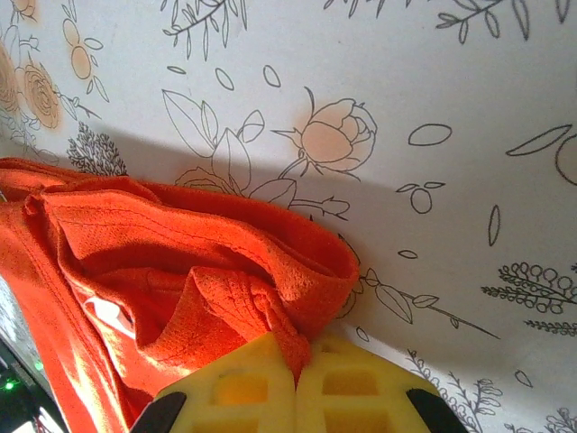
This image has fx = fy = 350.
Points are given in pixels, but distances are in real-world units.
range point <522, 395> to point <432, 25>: 80 millimetres
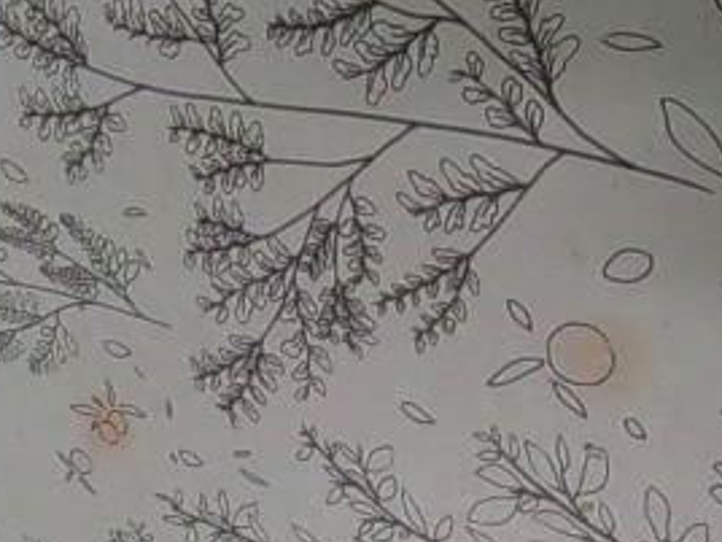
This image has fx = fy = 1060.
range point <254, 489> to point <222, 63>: 70 millimetres
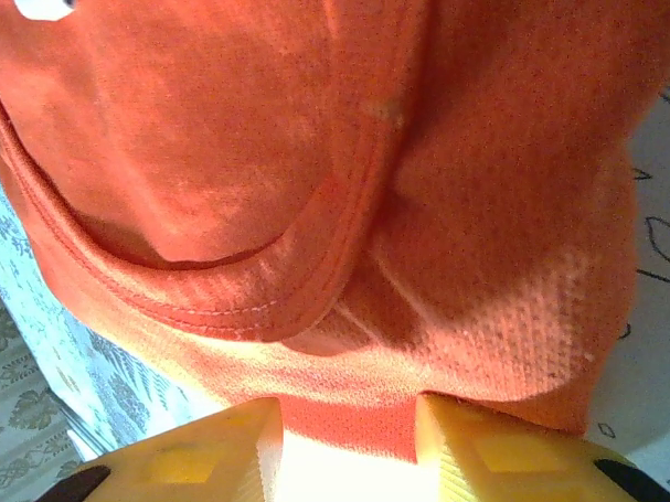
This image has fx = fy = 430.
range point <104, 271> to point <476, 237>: 97 millimetres
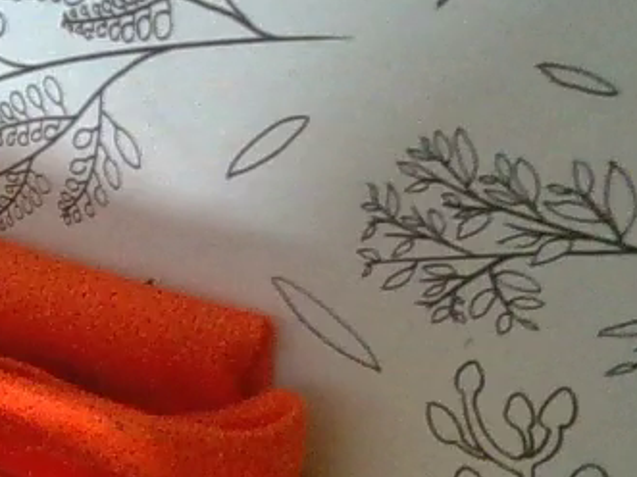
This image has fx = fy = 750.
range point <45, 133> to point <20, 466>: 41 millimetres
